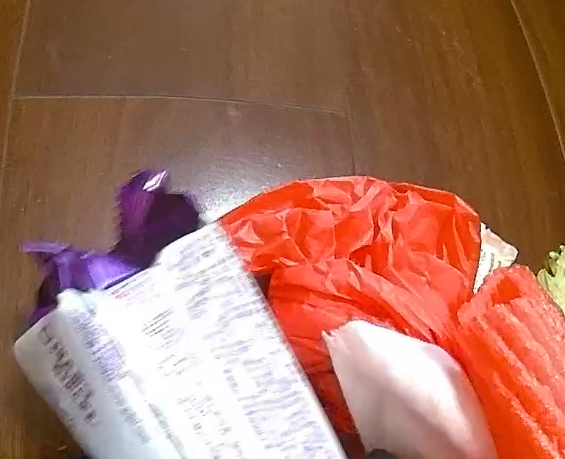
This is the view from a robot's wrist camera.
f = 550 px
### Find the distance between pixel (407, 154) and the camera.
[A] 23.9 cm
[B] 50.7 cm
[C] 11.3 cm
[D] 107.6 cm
[A]

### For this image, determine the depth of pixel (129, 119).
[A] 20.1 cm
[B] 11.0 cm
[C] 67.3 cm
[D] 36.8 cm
[A]

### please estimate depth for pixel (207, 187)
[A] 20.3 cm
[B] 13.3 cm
[A]

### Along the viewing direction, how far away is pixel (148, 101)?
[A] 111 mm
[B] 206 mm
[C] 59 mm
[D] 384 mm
[B]

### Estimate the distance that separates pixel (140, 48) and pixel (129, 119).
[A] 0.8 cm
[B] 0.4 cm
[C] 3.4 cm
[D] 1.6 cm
[C]

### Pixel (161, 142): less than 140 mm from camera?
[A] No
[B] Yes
[A]

